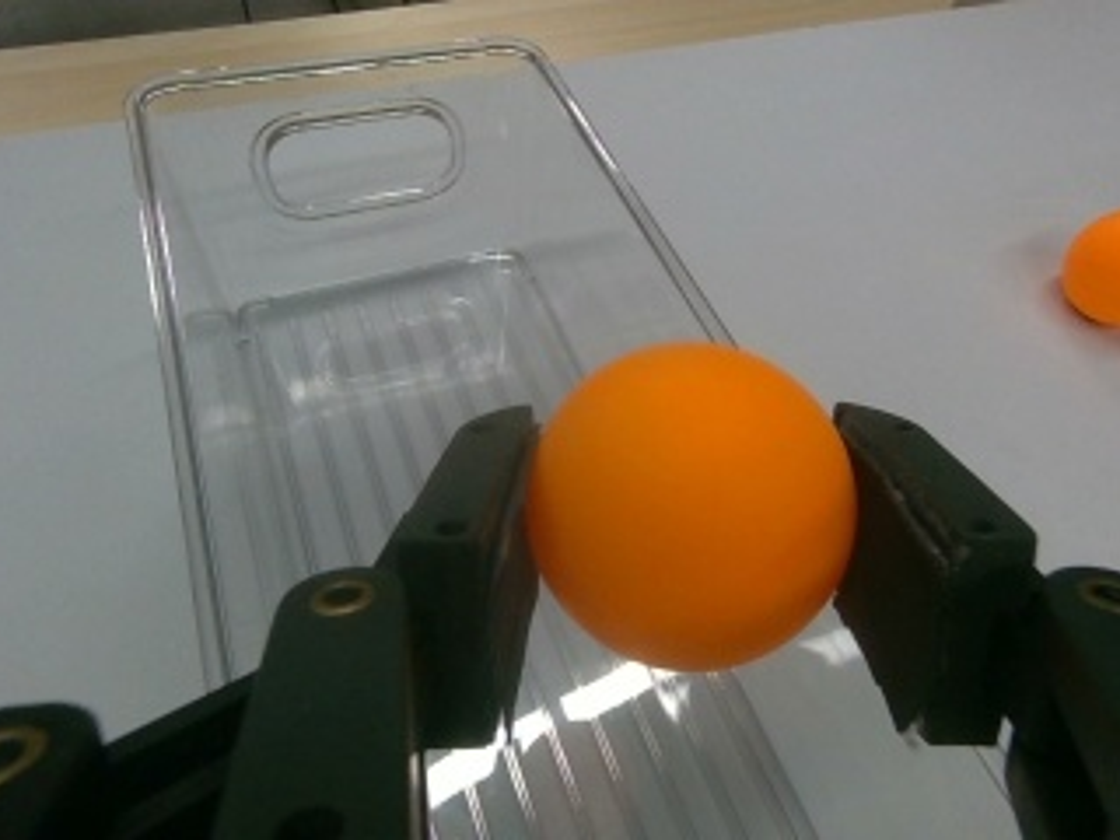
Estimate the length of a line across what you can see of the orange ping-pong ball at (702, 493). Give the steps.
True span ≈ 3.3 cm
Opposite edges: (577, 619), (802, 394)
Span in the image = √((802 - 577)² + (619 - 394)²) = 318 px
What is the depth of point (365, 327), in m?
0.234
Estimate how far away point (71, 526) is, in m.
0.191
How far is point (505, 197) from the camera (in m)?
0.273
